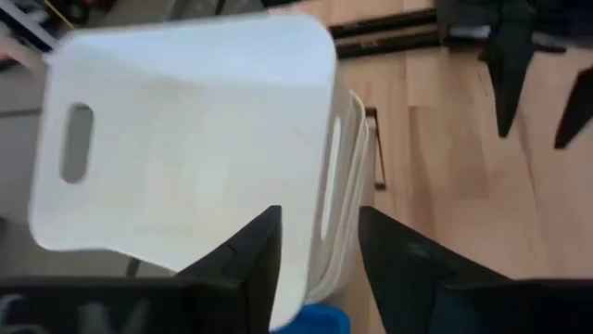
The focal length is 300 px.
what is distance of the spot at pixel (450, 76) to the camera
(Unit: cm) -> That's 46cm.
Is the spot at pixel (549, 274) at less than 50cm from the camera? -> yep
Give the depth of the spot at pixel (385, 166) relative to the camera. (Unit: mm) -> Roughly 425mm.
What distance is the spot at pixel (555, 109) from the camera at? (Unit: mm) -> Close to 389mm.
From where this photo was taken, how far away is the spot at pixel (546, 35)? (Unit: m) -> Roughly 0.22m from the viewpoint.
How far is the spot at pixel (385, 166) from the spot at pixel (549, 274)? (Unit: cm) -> Roughly 21cm.
